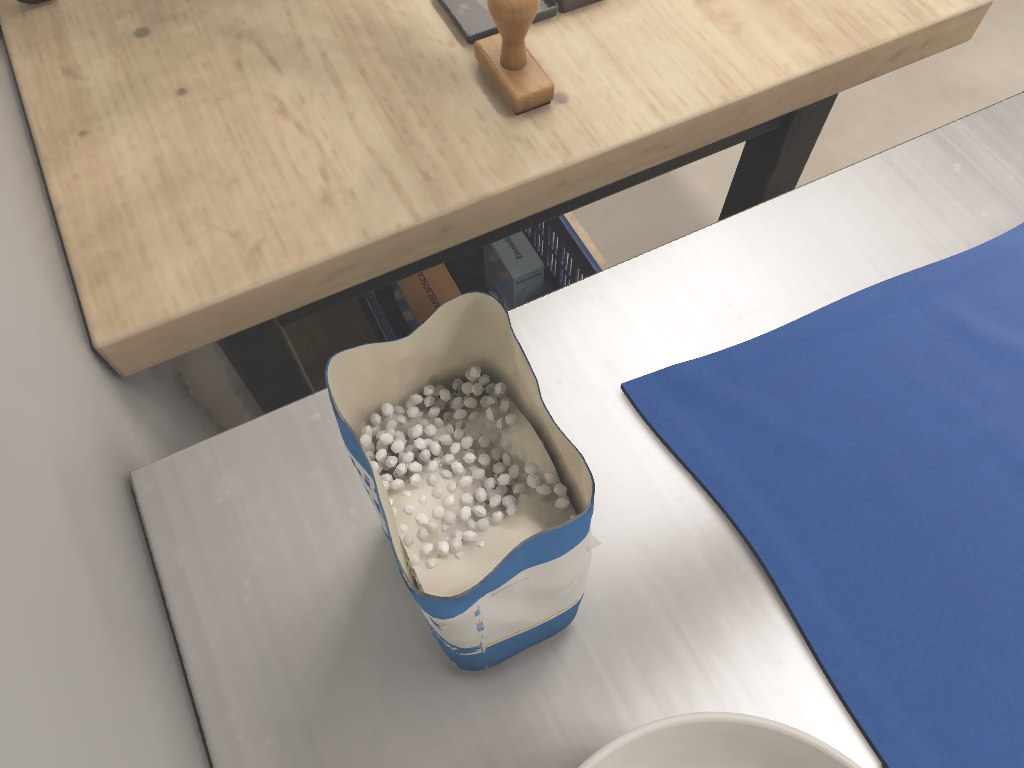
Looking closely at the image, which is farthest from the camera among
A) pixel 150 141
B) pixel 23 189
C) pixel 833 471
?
pixel 150 141

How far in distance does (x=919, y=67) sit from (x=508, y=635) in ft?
6.559

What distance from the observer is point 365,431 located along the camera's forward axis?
0.283m

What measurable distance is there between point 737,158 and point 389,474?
1.603 m

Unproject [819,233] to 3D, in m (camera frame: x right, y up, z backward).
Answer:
(0.181, 0.089, -0.452)

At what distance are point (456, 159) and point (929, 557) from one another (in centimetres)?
34.2

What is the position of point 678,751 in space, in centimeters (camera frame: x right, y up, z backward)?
(6.2, -13.7, -28.5)

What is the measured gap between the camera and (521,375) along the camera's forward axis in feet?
0.874

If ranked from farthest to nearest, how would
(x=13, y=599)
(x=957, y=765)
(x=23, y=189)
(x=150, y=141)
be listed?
(x=150, y=141) → (x=23, y=189) → (x=957, y=765) → (x=13, y=599)

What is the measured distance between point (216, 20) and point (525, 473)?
0.451 metres

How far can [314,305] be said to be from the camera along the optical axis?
22.44 inches

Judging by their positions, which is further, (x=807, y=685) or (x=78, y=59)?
(x=78, y=59)

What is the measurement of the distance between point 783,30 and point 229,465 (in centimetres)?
46.5

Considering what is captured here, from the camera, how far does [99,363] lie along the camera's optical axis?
1.402ft

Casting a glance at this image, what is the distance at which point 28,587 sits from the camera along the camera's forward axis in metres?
0.242

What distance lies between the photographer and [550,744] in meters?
0.324

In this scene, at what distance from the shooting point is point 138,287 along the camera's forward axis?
43.6 cm

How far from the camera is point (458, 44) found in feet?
1.744

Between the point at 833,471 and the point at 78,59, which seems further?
the point at 78,59

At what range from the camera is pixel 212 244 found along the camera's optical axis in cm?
45.0

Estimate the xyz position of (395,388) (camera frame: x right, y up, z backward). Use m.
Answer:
(-0.043, -0.002, -0.283)

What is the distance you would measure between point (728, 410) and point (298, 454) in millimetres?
220
